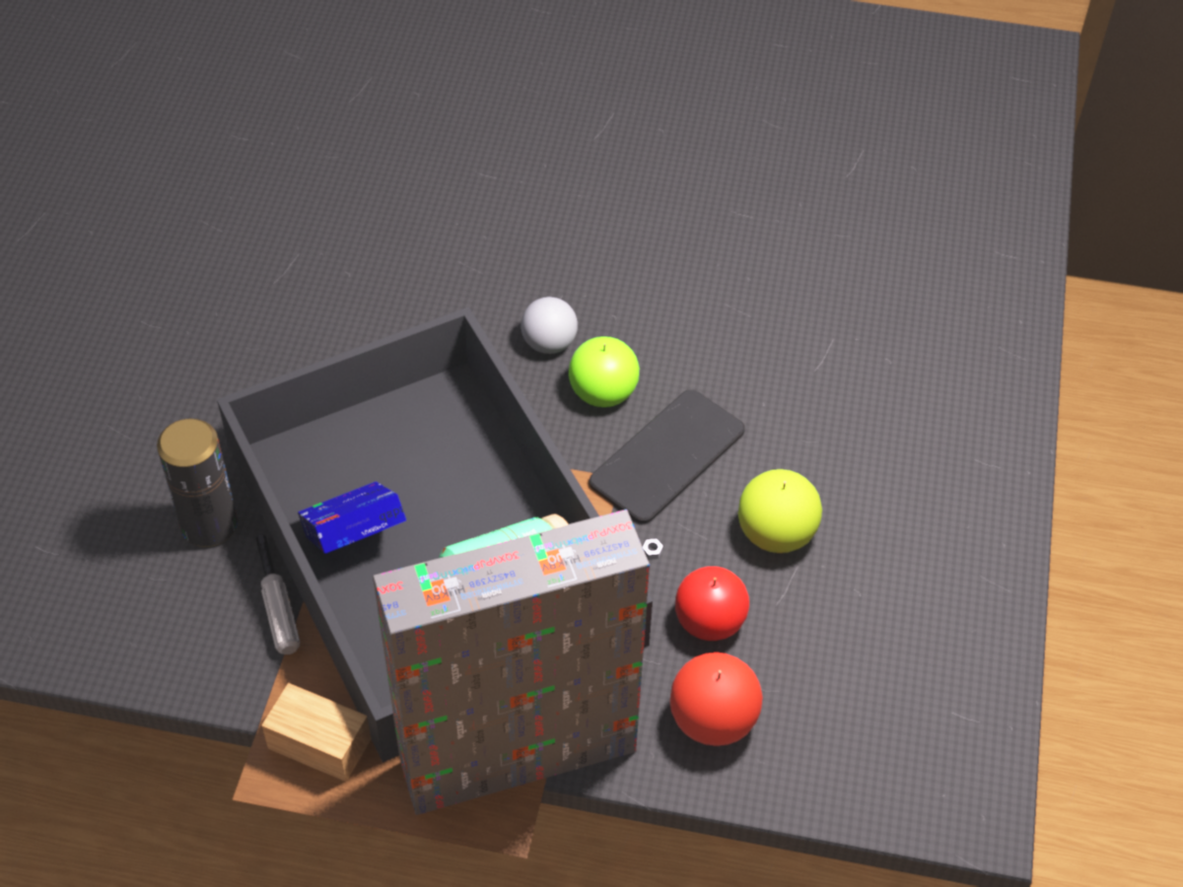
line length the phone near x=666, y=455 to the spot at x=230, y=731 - 49 centimeters
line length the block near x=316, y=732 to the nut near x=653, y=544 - 37 centimeters
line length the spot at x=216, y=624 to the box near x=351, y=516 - 16 centimeters
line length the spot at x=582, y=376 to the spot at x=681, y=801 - 44 centimeters
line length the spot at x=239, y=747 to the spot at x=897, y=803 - 99 centimeters
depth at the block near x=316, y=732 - 152 centimeters
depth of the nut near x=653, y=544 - 169 centimeters
